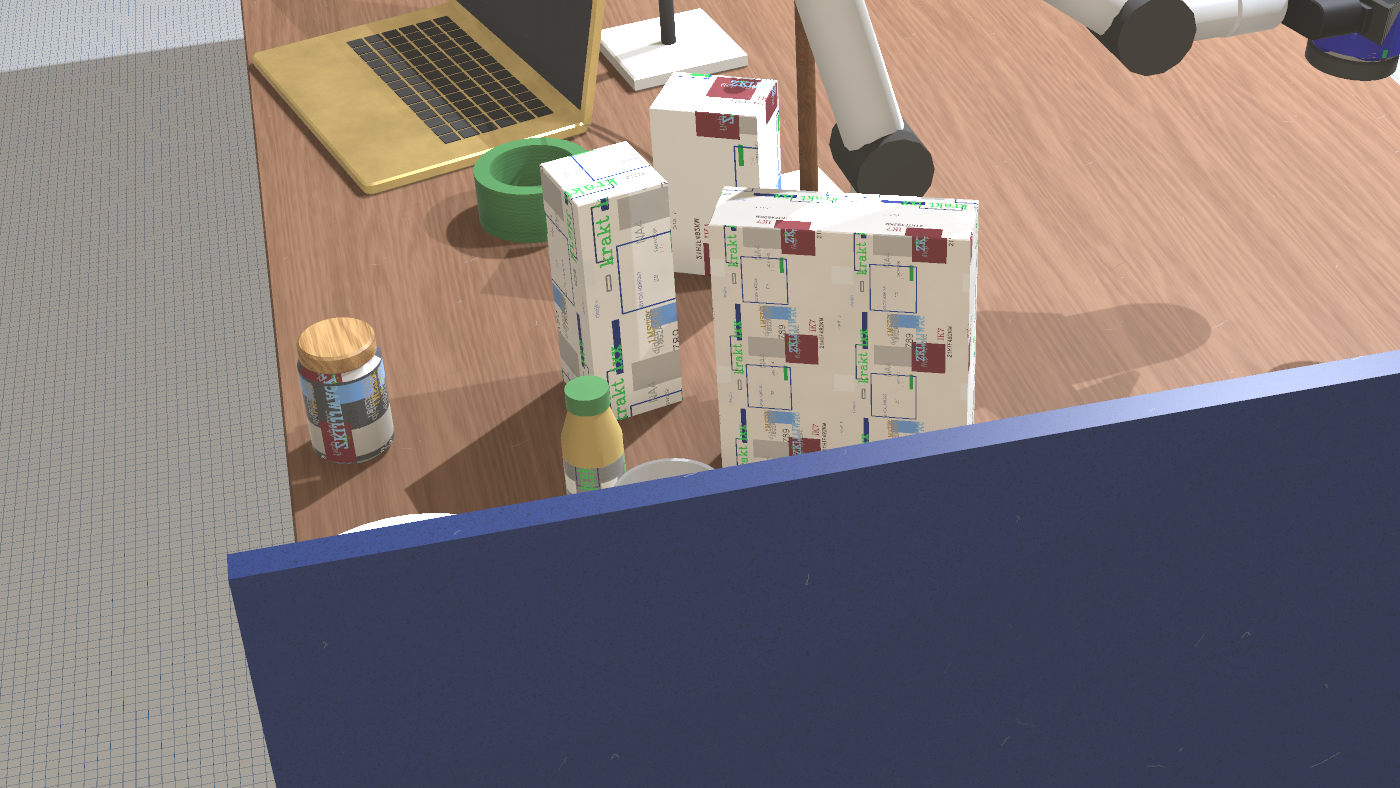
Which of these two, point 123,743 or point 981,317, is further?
point 123,743

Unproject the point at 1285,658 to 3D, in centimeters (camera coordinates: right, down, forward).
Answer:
(33.4, 15.1, 122.1)

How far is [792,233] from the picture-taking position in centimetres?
142.7

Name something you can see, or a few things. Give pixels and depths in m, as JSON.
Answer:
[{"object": "laptop", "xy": [442, 84], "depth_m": 2.090}]

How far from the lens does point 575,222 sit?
5.011 ft

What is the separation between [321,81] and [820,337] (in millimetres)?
833

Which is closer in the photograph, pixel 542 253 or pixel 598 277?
pixel 598 277

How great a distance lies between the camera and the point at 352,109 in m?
2.058

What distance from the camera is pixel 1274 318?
1693 millimetres

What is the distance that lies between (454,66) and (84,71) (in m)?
1.885

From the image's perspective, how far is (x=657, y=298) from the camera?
158.3 centimetres

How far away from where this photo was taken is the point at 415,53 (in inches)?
84.70

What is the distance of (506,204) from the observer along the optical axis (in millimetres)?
1837

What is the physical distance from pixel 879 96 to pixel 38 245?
2.126 metres

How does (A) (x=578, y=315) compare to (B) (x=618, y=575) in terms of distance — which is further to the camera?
(A) (x=578, y=315)

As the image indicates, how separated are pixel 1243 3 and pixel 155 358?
1904mm

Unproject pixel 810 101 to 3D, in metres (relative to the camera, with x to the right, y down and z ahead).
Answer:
(0.094, -0.248, 1.814)

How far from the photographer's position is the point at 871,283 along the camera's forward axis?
1436mm
